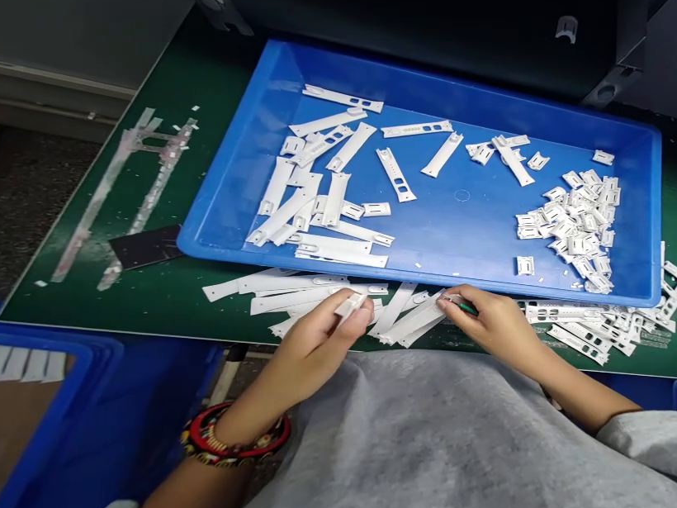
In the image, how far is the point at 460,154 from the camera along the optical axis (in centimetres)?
38.4

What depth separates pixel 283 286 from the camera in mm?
389

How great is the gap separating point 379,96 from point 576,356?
59.7cm

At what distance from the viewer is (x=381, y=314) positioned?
1.170ft

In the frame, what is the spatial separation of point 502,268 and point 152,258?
0.443m

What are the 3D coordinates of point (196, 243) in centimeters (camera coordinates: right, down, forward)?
(-12.7, -1.3, 34.6)

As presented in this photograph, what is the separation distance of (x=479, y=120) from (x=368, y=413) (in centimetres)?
52.0

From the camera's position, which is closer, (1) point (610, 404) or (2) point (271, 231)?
(1) point (610, 404)

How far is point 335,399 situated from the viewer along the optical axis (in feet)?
0.891

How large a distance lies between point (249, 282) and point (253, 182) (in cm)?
17.1

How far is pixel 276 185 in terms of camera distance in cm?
42.4

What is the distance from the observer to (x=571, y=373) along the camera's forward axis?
190 mm

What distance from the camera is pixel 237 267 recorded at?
1.349ft

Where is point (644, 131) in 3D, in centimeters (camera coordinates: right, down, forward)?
(43.5, -25.2, 26.7)

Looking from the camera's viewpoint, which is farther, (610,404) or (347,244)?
(347,244)

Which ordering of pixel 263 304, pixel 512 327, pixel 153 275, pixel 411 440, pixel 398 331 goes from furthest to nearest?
pixel 153 275 > pixel 263 304 > pixel 398 331 > pixel 512 327 > pixel 411 440

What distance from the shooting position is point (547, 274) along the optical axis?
319 mm

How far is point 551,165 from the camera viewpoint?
0.348m

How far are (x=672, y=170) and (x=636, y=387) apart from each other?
55.0 cm

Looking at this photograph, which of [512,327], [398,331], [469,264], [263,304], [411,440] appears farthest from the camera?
[263,304]

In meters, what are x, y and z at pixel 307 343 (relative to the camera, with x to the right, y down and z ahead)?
(-0.019, 0.083, 0.214)

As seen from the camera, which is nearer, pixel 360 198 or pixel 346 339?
pixel 346 339

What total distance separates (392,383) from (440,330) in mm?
109
